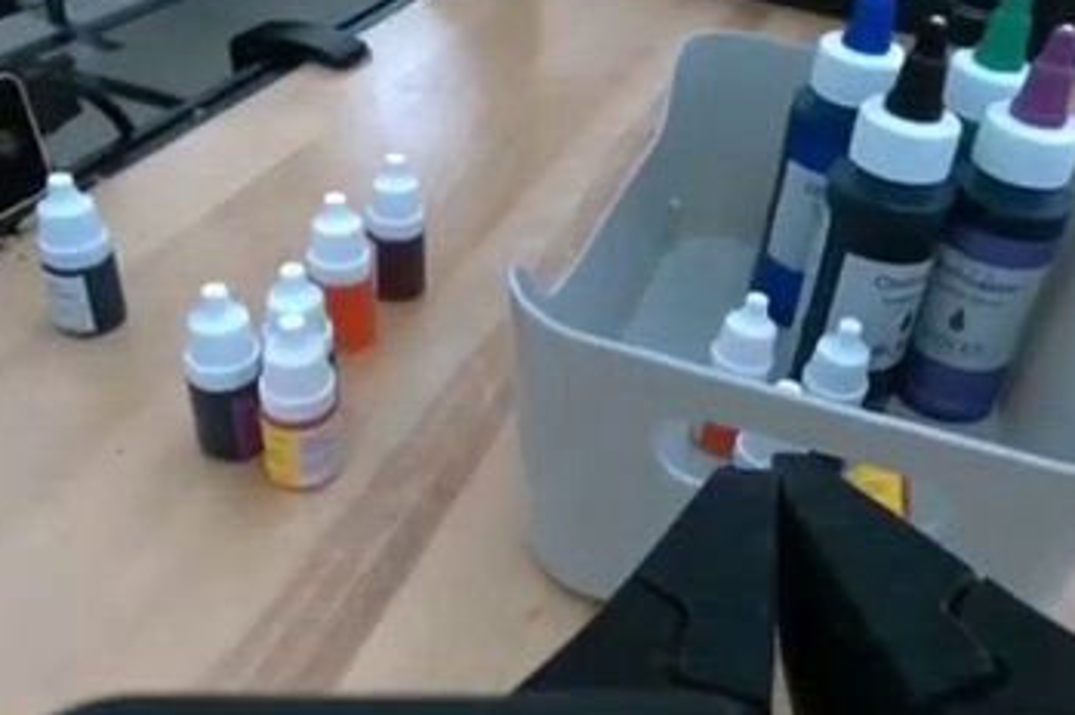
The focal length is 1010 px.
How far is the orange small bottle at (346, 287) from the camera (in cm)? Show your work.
Actual span ≈ 4.6 cm
Edges: (323, 208), (366, 350)
Span in the image = √((366 - 323)² + (350 - 208)²) = 148 px
Depth = focal length × actual span / span in the image = 1010 × 4.6 / 148 = 31.4 cm
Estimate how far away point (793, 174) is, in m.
0.315
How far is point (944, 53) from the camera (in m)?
0.256
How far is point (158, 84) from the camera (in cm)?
220.0
